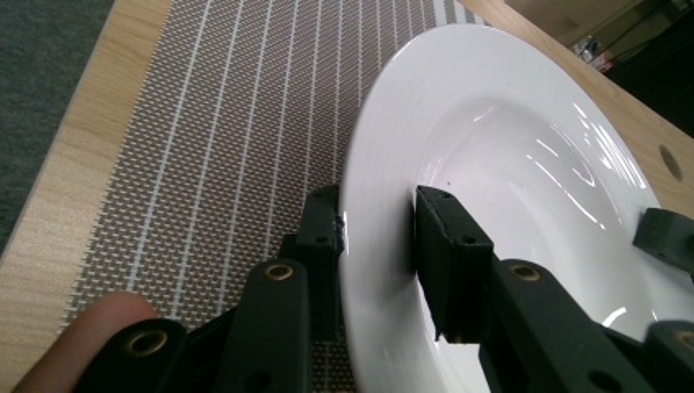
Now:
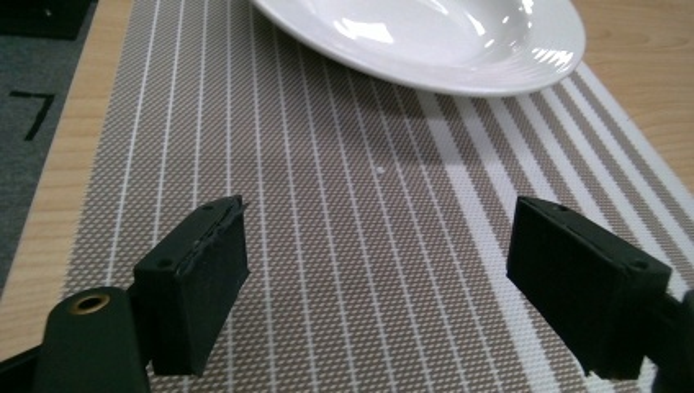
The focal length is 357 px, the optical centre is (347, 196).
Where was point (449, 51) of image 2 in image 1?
hidden
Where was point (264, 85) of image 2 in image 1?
out of view
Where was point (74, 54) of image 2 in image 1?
out of view
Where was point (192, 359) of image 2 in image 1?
on the gripper
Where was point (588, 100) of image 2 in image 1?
out of view
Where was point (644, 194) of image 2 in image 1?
out of view
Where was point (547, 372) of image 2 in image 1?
out of view
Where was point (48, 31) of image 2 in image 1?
out of view
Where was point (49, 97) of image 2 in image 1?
out of view
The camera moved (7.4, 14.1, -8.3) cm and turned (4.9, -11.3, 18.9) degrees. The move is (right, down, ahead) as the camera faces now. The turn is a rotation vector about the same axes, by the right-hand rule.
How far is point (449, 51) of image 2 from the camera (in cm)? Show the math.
Match in image 1: hidden, so can't triangulate
Depth ≈ 22.8 cm
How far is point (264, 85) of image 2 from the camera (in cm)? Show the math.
Match in image 1: out of view, so can't triangulate
Depth ≈ 17.9 cm
